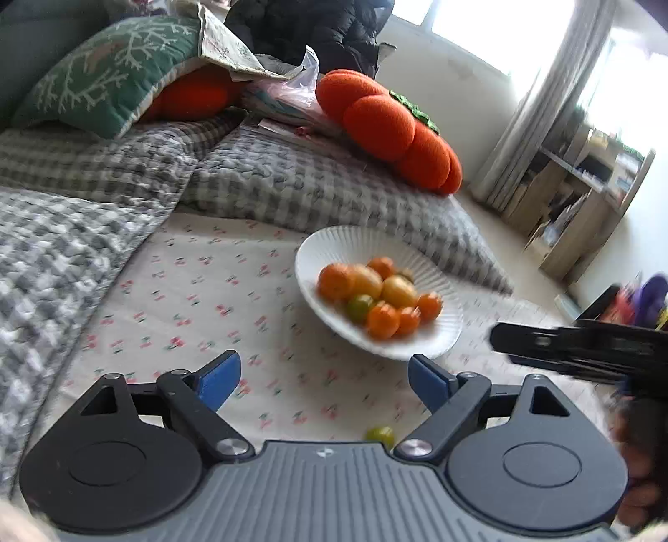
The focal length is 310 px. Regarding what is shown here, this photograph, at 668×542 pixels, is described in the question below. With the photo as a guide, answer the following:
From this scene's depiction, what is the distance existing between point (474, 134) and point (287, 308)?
2.425m

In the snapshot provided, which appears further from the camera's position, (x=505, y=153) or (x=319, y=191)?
(x=505, y=153)

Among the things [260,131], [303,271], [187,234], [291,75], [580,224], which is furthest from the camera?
[580,224]

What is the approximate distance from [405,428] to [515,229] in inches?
97.20

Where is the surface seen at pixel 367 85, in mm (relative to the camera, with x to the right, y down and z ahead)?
(81, -374, 491)

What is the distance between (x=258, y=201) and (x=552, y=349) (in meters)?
0.387

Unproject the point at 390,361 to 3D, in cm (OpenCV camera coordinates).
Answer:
(7.3, 8.3, 33.1)

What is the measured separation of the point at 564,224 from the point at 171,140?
2.121 meters

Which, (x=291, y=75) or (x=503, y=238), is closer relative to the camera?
(x=291, y=75)

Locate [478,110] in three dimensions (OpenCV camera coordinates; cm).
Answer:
(119.2, -135.6, 190.7)

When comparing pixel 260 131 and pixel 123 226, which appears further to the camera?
pixel 260 131

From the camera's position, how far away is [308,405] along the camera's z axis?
26.5 cm

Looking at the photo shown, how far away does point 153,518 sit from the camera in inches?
1.46

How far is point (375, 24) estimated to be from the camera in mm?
954

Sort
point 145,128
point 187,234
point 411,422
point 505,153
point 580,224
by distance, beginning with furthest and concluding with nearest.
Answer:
point 505,153
point 580,224
point 145,128
point 187,234
point 411,422

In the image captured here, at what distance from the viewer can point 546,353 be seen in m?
0.133

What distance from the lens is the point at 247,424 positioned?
0.233 m

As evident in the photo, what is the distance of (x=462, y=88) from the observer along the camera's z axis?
1.822 meters

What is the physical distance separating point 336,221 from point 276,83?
373mm

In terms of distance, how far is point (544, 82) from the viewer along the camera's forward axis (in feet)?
4.742

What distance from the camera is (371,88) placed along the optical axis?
494 millimetres

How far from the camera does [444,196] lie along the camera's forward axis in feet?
2.020

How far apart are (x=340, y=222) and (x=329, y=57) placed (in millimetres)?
805
